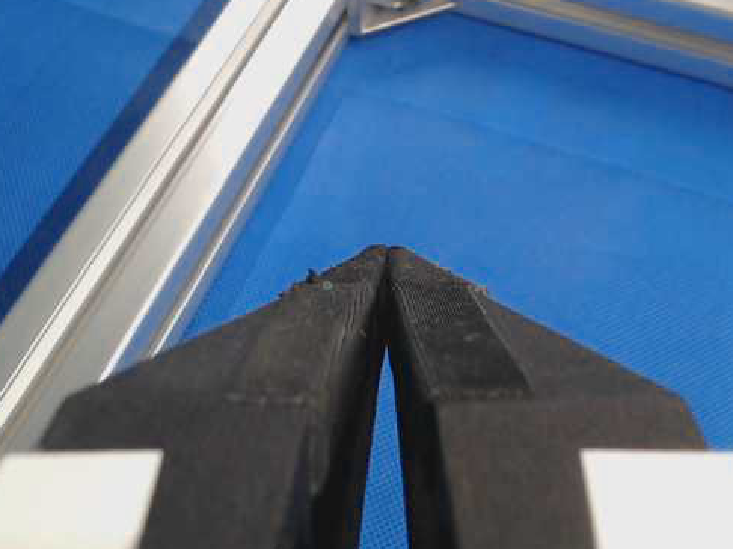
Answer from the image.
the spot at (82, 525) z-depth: 64 mm
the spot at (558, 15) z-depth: 312 mm
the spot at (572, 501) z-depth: 65 mm
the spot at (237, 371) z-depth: 85 mm
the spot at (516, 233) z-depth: 275 mm
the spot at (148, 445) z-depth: 71 mm
